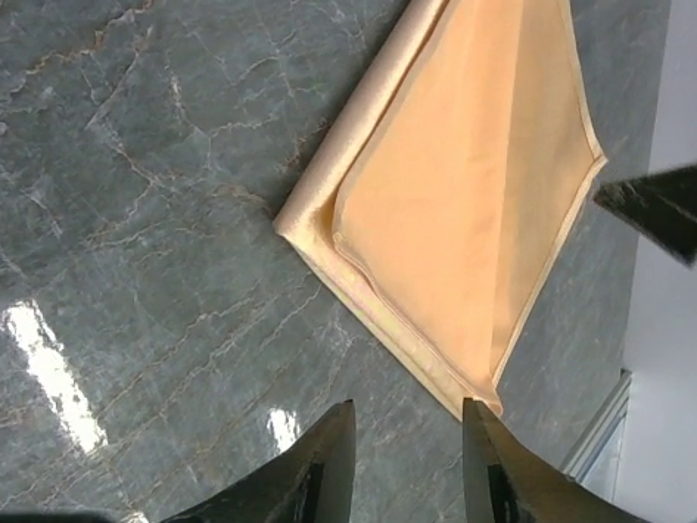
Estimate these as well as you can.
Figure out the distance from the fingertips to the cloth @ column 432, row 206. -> 18.0 cm
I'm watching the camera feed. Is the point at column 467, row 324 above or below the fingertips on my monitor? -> above
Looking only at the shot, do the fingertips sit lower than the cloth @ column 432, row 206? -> yes
